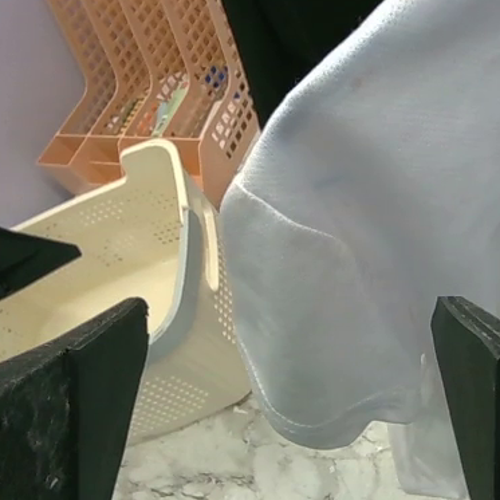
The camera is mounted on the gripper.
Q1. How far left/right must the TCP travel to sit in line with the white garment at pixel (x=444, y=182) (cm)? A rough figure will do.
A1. 5 cm to the right to line up with the white garment at pixel (x=444, y=182).

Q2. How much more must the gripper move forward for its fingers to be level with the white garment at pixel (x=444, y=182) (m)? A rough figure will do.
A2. Around 0.05 m forward.

